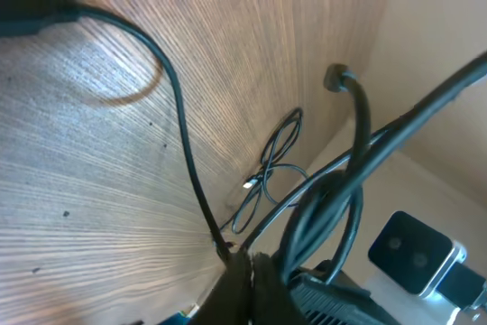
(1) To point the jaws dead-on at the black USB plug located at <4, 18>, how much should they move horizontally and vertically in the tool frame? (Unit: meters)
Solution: left by 0.102, up by 0.073
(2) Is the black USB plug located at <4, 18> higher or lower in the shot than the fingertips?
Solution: higher
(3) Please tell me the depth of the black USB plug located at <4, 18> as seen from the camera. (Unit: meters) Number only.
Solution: 0.119
